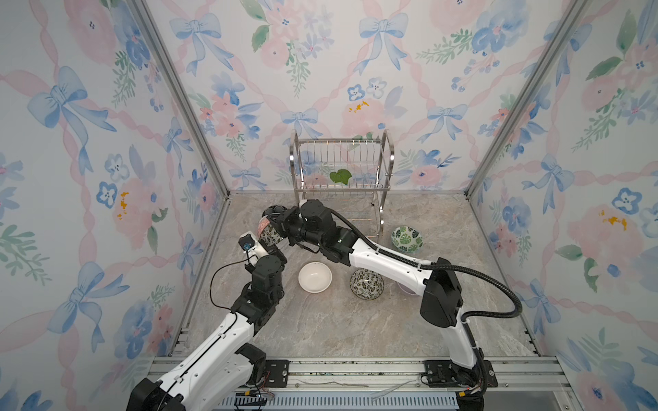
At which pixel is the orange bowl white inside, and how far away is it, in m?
(315, 277), 0.931 m
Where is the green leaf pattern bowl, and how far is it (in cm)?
(406, 238), 105.4 cm
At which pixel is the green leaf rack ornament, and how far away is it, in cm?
(342, 175), 90.3 cm
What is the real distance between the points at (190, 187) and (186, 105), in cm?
29.2
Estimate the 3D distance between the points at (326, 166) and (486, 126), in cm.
66.4
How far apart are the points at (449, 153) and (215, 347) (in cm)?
109.5
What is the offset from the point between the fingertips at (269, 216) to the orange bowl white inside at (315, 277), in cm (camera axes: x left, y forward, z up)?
-12.4, 17.7, -21.9
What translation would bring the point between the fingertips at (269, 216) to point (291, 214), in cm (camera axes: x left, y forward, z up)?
-7.8, -7.6, 0.4
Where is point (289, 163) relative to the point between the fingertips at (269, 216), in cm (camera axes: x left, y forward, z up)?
-5.4, 4.2, 16.4
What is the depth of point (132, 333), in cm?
69.4
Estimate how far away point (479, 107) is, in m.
0.946
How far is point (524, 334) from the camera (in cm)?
83.1
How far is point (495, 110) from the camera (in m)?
0.959
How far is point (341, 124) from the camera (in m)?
1.004
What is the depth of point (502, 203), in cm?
104.6
